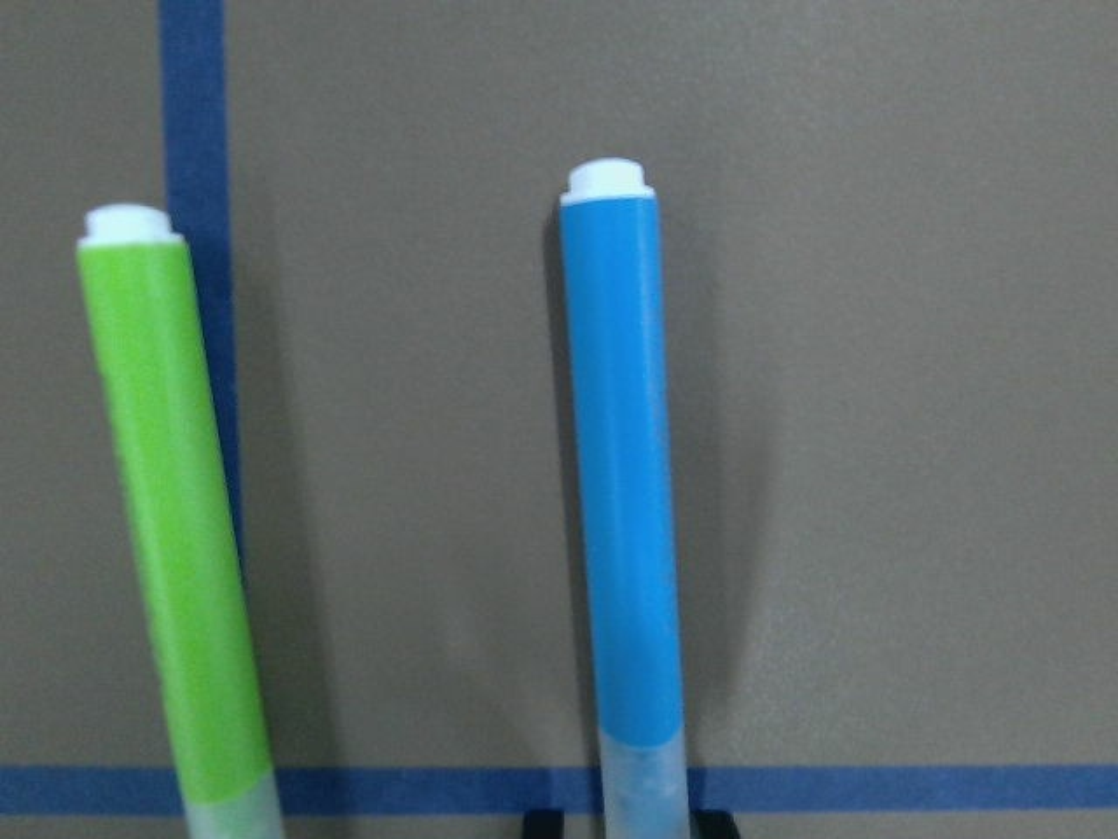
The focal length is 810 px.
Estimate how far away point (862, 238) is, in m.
0.142
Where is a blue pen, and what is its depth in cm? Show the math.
Location: (621, 488)
Edge pixels: (581, 502), (672, 497)
Size in the image = √((672 − 581)² + (502 − 497)²) = 91 px
Actual size ≈ 1.5 cm
Depth = focal length × actual size / size in the image = 810 × 1.5 / 91 = 13.4 cm
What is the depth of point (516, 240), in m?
0.138
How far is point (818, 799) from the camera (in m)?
0.160
